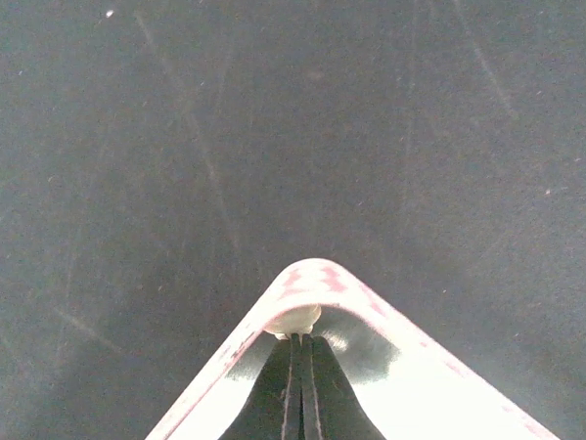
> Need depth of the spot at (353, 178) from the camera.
around 10.9 centimetres
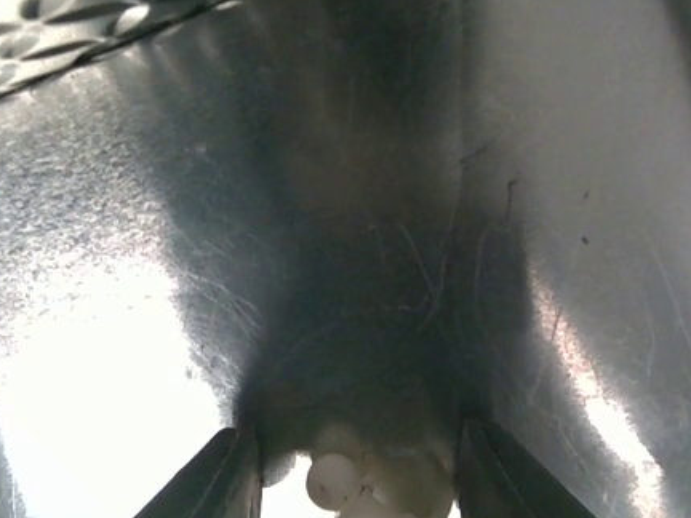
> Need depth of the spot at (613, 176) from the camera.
around 8.6 centimetres
